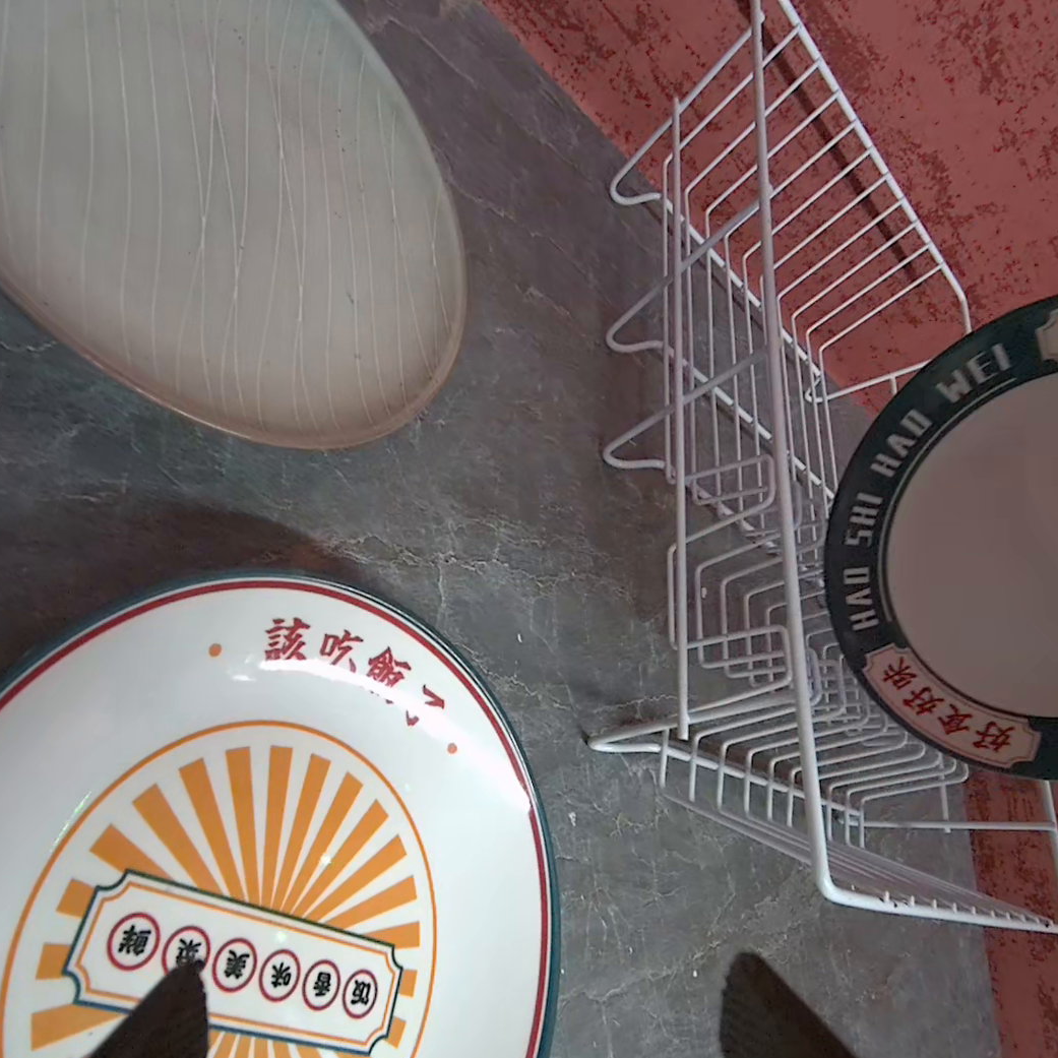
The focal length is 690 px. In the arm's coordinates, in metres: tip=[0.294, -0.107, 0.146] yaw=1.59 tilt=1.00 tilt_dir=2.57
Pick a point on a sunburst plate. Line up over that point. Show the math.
Sunburst plate: at (183, 899)
Going straight down, the gripper lands at: (167, 921)
Offset right in the image ≈ 0.004 m
Offset up in the image ≈ 0.005 m
Image right, in the arm's axes = (cos(yaw), sin(yaw)) = (cos(1.59), sin(1.59)) = (-0.019, 1.000)
Image up, in the arm's axes = (-sin(yaw), cos(yaw)) = (-1.000, -0.019)
Move = offset right · image right + offset up · image up = 0.004 · (-0.019, 1.000) + 0.005 · (-1.000, -0.019) = (-0.005, 0.004) m
Target = tip + move = (0.294, -0.107) + (-0.005, 0.004) = (0.289, -0.103) m
Length of the move = √((-0.005)² + 0.004²) = 0.006 m
Already lined up (within 0.02 m)? 0.006 < 0.02, so yes
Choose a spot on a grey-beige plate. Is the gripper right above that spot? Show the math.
Grey-beige plate: at (176, 212)
Going straight down, the gripper lands at: (167, 921)
Offset right in the image ≈ -0.023 m
Offset up in the image ≈ 0.209 m
Image right, in the arm's axes = (cos(yaw), sin(yaw)) = (cos(1.59), sin(1.59)) = (-0.019, 1.000)
Image up, in the arm's axes = (-sin(yaw), cos(yaw)) = (-1.000, -0.019)
Move = offset right · image right + offset up · image up = -0.023 · (-0.019, 1.000) + 0.209 · (-1.000, -0.019) = (-0.209, -0.027) m
Target = tip + move = (0.294, -0.107) + (-0.209, -0.027) = (0.085, -0.134) m
Length of the move = √((-0.209)² + (-0.027)²) = 0.211 m
Lined up (within 0.02 m)? 0.211 ≥ 0.02, so no
